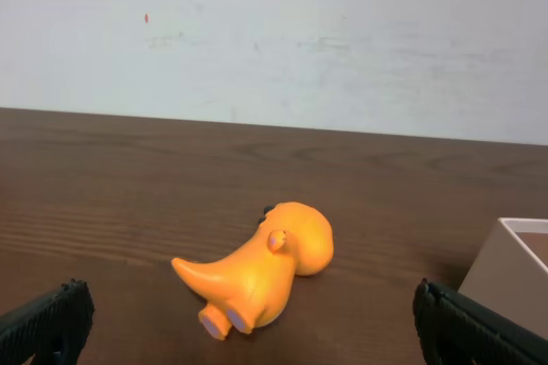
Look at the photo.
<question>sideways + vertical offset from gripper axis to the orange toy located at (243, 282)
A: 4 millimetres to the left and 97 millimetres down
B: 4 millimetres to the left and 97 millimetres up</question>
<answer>A: 4 millimetres to the left and 97 millimetres down</answer>
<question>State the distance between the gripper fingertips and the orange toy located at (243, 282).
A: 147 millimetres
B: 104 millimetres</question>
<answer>A: 147 millimetres</answer>
